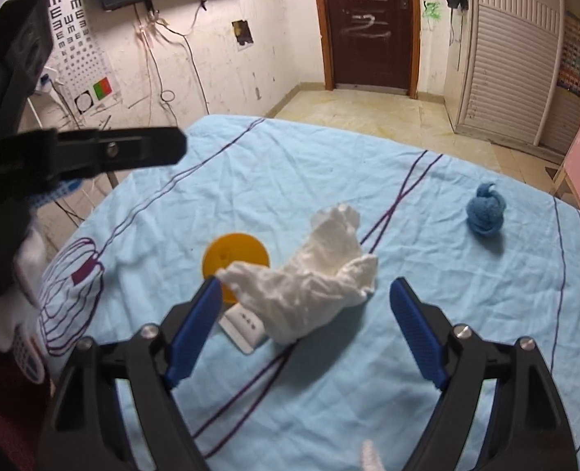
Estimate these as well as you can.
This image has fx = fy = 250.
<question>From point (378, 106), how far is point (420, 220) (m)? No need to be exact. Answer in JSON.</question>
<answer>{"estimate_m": 2.09}</answer>
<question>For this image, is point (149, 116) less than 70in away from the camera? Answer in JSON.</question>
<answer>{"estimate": true}</answer>
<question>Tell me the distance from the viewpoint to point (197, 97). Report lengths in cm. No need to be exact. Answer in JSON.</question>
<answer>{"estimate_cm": 115}</answer>
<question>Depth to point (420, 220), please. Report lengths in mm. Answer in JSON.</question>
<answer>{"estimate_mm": 172}</answer>
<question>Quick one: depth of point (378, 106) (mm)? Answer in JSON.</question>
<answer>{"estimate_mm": 1841}</answer>
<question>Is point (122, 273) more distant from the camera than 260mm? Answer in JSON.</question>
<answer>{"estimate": false}</answer>
